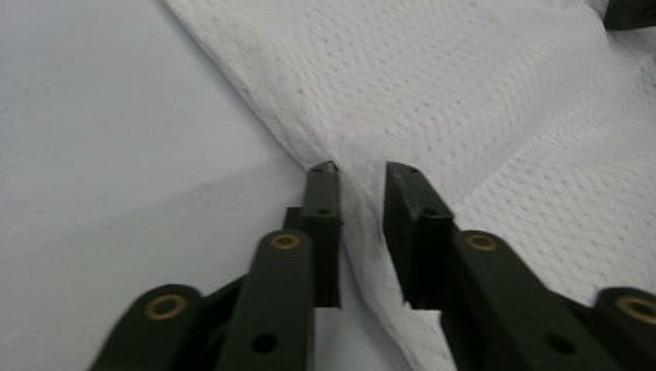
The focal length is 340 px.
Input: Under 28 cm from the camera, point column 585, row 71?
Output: yep
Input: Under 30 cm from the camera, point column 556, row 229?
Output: yep
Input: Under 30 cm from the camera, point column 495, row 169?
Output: yep
